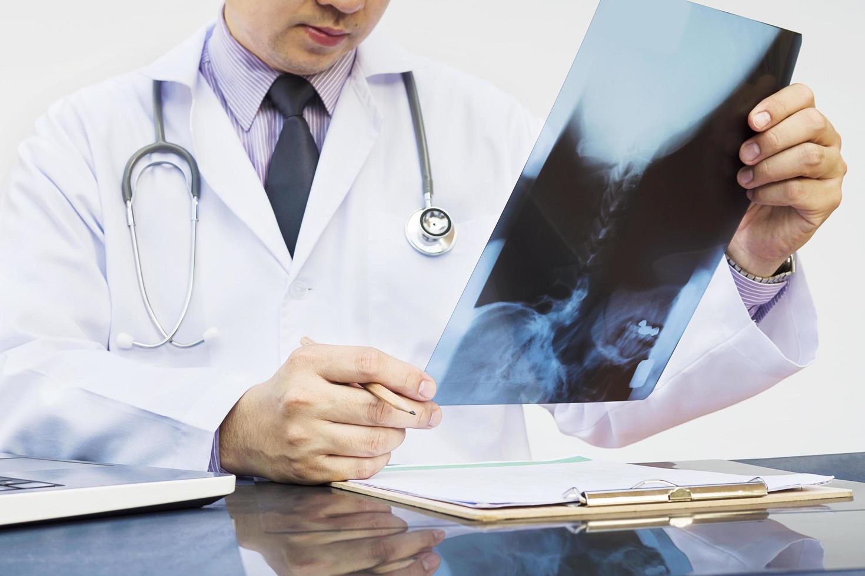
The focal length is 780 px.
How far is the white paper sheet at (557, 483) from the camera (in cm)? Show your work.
Edges: (340, 483), (831, 477)
Real span ≈ 35.6 cm
Span in pixels = sqrt((831 - 340)^2 + (483 - 477)^2) = 491 px
Depth = focal length * real span / span in pixels = 780 * 35.6 / 491 = 56.6 cm
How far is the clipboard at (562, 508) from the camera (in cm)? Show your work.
Edges: (338, 489), (855, 492)
Real span ≈ 31.8 cm
Span in pixels = sqrt((855 - 338)^2 + (492 - 489)^2) = 517 px
Depth = focal length * real span / span in pixels = 780 * 31.8 / 517 = 48.0 cm
